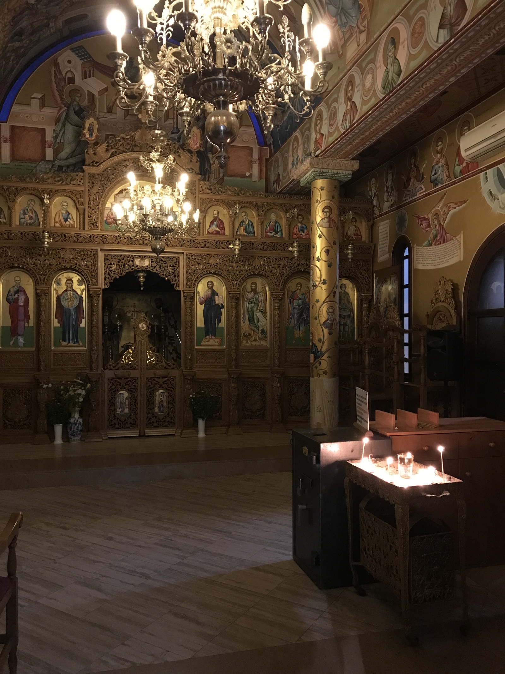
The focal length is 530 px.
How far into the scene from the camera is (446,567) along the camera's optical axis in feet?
11.0

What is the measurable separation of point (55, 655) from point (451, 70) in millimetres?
5887

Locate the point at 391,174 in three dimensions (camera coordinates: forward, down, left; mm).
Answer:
(9438, -2911, -2489)

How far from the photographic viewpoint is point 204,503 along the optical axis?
5.95m

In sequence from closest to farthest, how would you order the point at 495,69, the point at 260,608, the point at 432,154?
1. the point at 260,608
2. the point at 495,69
3. the point at 432,154

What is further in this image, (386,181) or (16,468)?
(386,181)

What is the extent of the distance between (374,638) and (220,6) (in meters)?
4.50

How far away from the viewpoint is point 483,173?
697cm

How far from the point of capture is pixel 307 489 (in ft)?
13.4

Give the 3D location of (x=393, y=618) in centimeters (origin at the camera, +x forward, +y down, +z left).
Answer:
(346, 185, -93)

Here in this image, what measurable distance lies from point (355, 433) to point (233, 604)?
5.06 feet

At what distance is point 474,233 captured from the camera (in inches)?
283

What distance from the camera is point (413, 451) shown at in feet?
13.3

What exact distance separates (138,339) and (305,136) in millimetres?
4420

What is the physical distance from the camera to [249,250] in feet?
31.6

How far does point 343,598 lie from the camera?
12.2 feet

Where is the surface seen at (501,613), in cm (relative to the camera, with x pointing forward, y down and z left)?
(352, 185, -167)

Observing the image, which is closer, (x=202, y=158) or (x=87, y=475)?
(x=87, y=475)

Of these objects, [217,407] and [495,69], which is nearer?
[495,69]

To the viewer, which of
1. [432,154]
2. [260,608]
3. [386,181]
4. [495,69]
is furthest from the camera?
[386,181]

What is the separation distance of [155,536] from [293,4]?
7.10 metres

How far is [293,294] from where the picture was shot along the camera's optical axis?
32.7ft

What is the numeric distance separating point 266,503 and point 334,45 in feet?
19.5
